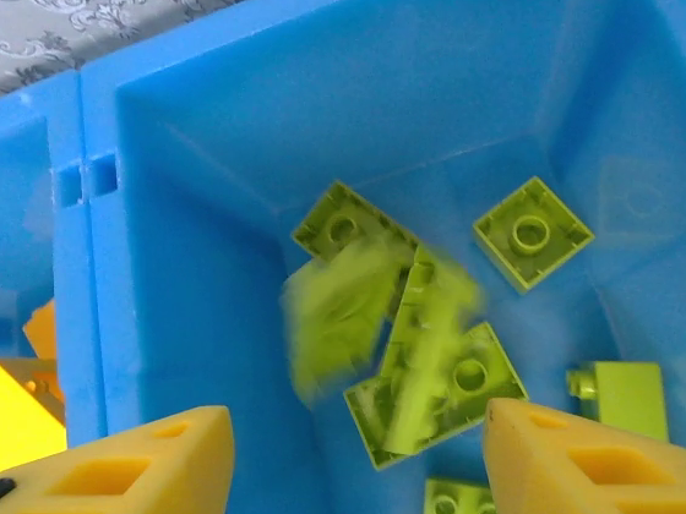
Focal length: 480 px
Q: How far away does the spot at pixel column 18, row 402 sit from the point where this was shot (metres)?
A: 0.169 metres
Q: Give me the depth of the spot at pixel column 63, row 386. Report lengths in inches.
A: 4.5 inches
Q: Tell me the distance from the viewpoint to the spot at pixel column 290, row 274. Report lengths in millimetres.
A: 219 millimetres
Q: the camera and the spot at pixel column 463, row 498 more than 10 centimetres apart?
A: yes
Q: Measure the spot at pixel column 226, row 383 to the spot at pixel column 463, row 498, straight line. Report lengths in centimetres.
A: 10.0 centimetres
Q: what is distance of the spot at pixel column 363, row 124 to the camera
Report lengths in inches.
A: 6.9 inches
